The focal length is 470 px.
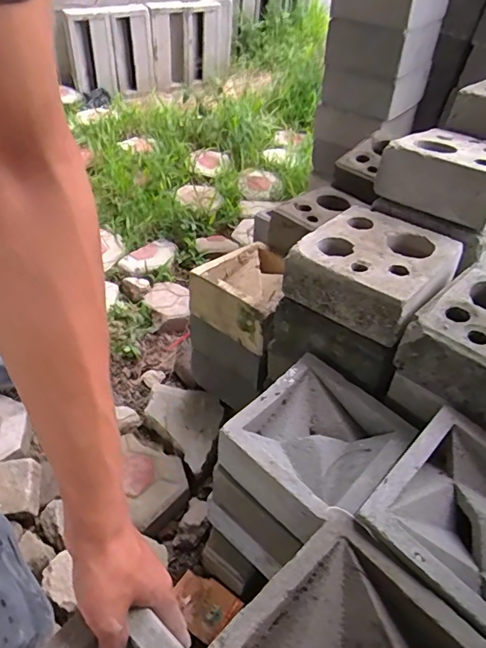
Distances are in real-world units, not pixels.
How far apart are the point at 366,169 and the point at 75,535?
36.28 inches

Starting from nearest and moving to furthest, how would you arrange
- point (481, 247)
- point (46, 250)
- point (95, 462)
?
point (46, 250) < point (95, 462) < point (481, 247)

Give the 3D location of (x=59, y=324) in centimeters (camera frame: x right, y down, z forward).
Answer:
(-11.2, 0.0, 28.5)

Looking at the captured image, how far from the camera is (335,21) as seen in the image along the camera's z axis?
103.8cm

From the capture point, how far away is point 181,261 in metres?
1.48

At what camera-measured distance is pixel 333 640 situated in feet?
1.54

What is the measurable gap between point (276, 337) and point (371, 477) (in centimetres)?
28.5

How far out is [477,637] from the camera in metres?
0.44

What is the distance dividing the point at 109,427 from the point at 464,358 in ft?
1.48

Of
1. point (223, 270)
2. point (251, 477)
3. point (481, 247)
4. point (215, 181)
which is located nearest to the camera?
point (251, 477)

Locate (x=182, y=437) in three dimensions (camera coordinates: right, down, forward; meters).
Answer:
(-0.128, 0.239, 0.984)

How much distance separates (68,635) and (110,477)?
0.14 meters

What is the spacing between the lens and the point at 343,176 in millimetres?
1048

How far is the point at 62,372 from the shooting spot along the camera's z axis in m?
0.29

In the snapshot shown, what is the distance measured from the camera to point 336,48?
1064 mm

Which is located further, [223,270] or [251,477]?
[223,270]

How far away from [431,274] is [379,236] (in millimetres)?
117

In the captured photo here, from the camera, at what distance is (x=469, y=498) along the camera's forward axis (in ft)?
1.80

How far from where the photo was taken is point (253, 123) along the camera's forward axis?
1818mm

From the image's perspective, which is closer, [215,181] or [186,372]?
[186,372]

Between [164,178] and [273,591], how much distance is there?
145.3 cm

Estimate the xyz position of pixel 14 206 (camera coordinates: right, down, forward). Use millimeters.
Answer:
(-127, -65, 261)

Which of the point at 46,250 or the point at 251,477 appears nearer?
the point at 46,250
